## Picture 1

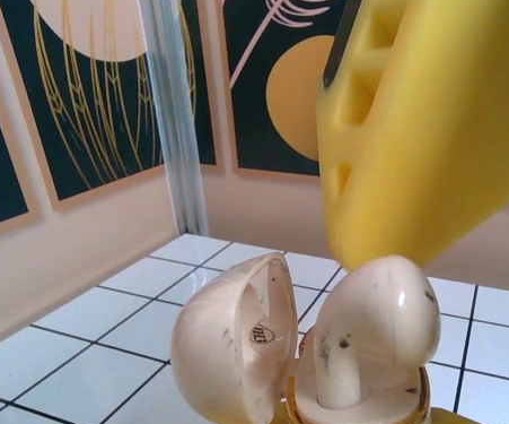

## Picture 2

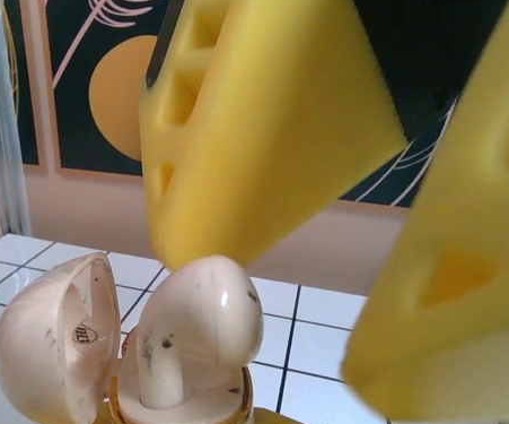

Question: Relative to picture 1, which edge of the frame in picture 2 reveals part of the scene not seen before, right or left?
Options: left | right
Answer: right

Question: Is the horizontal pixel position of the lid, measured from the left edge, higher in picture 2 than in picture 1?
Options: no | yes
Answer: no

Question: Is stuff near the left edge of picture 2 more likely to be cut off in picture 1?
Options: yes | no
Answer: no

